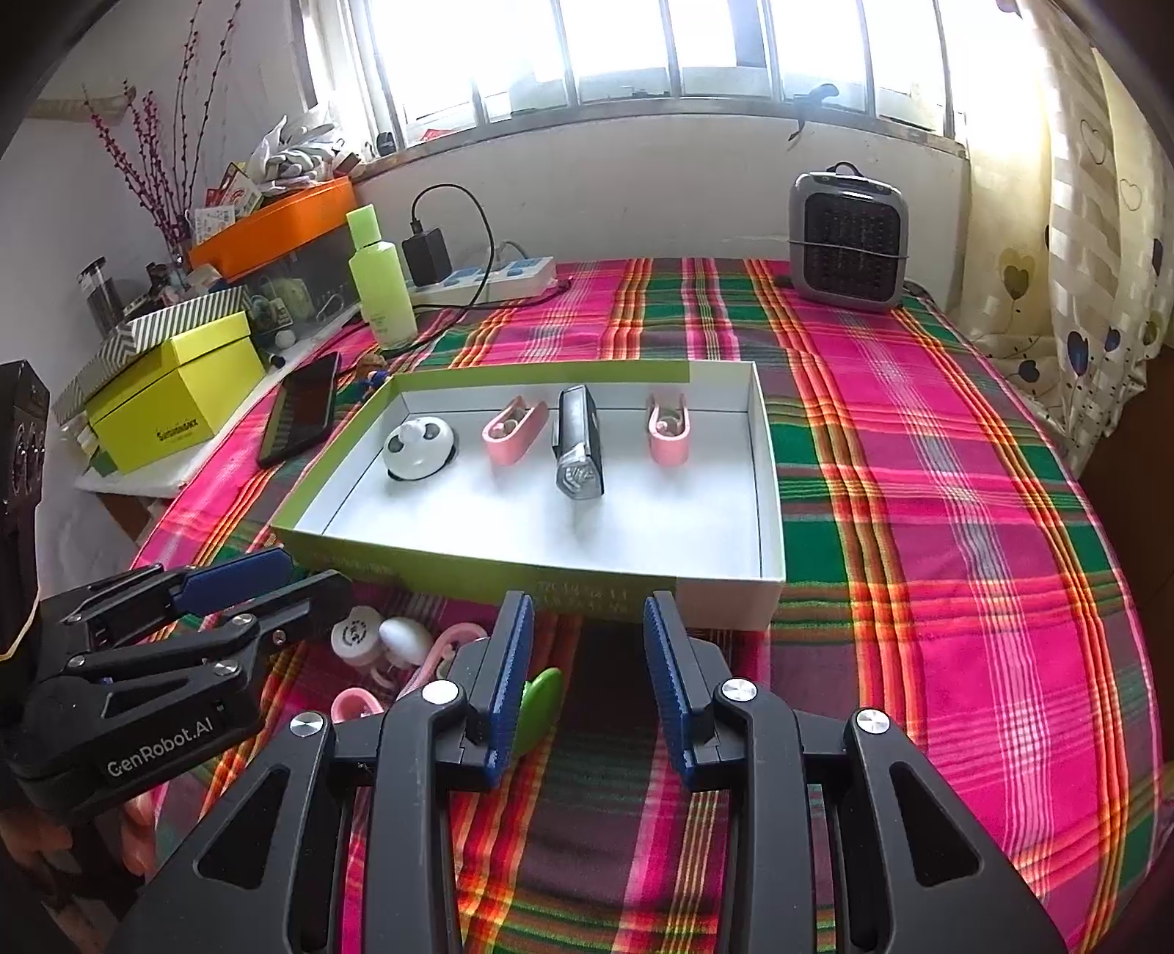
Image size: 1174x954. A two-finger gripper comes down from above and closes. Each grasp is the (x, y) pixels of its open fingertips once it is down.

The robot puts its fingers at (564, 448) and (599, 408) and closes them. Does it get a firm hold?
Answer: No

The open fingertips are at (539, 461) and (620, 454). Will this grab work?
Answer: Yes

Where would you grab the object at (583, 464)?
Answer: [[537, 459], [618, 445]]

